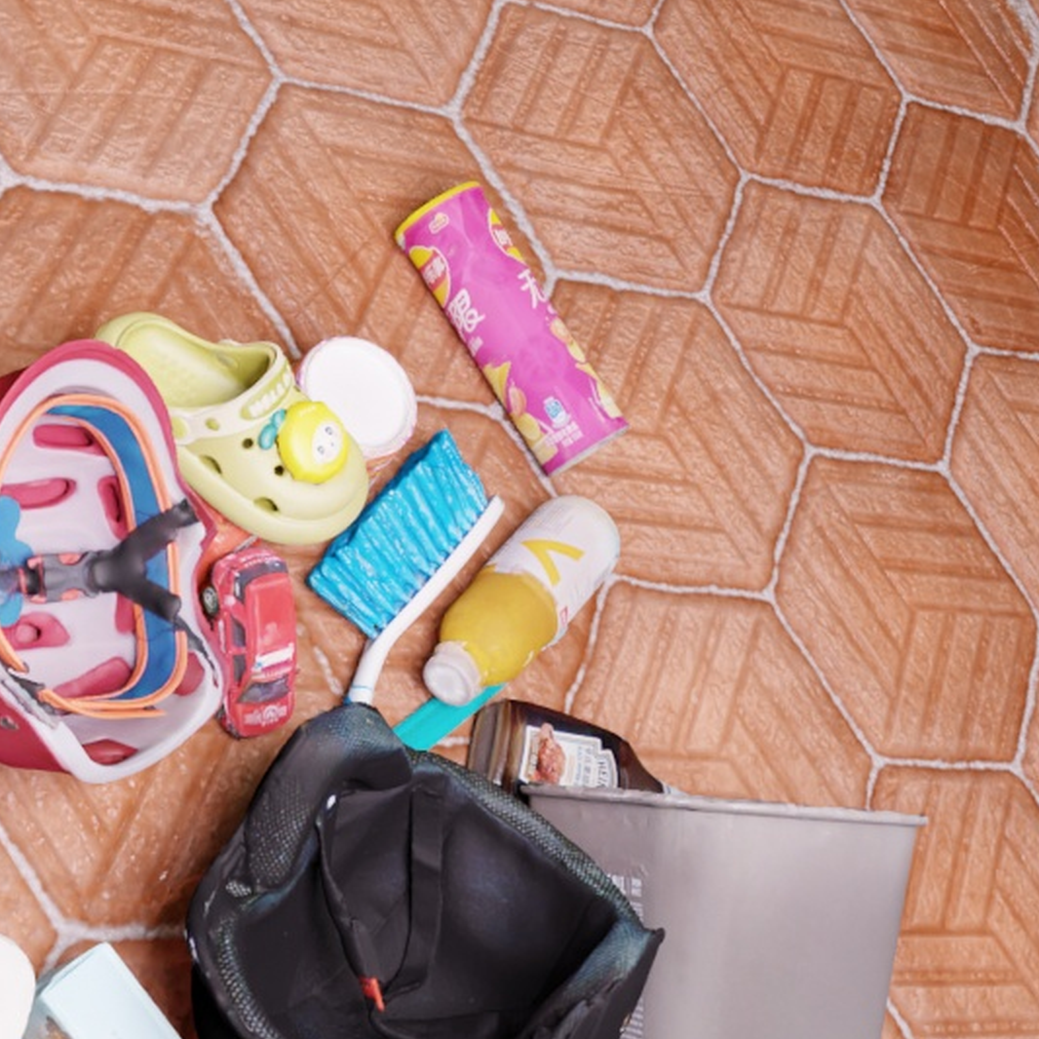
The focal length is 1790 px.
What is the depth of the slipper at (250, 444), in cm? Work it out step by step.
Edges: (130, 313), (324, 543)
Actual span across the view ≈ 17.7 cm
Span in pixels = sqrt((324 - 130)^2 + (543 - 313)^2) = 301 px
Distance from the camera = focal length * actual span / span in pixels = 1790 * 17.7 / 301 = 105.3 cm
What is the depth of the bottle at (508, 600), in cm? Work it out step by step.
Edges: (602, 508), (438, 701)
Actual span across the view ≈ 17.0 cm
Span in pixels = sqrt((602 - 438)^2 + (701 - 508)^2) = 253 px
Distance from the camera = focal length * actual span / span in pixels = 1790 * 17.0 / 253 = 120.3 cm
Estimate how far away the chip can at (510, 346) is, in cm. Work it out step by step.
Edges: (430, 199), (591, 453)
Actual span across the view ≈ 21.6 cm
Span in pixels = sqrt((591 - 430)^2 + (453 - 199)^2) = 301 px
Distance from the camera = focal length * actual span / span in pixels = 1790 * 21.6 / 301 = 128.5 cm
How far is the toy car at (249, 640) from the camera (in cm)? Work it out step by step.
Edges: (239, 546), (271, 732)
Actual span across the view ≈ 11.6 cm
Span in pixels = sqrt((271 - 239)^2 + (732 - 546)^2) = 189 px
Distance from the camera = focal length * actual span / span in pixels = 1790 * 11.6 / 189 = 109.9 cm
